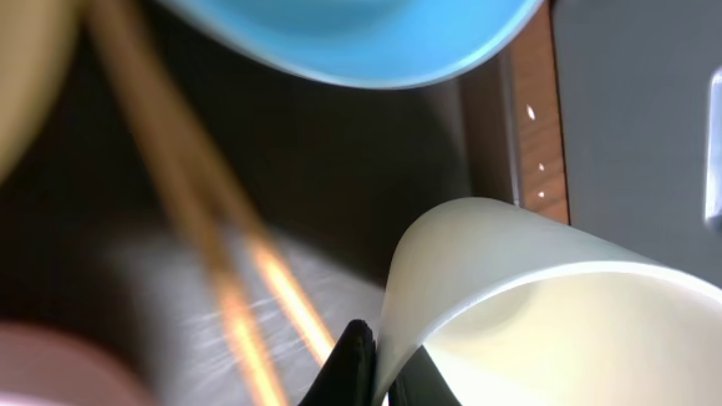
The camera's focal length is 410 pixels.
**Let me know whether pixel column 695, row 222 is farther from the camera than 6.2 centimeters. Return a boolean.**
true

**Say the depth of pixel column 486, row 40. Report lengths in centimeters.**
9.7

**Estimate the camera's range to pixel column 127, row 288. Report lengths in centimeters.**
12.0

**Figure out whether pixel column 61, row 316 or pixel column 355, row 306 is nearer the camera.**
pixel column 61, row 316

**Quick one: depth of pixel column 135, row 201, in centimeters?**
11.5

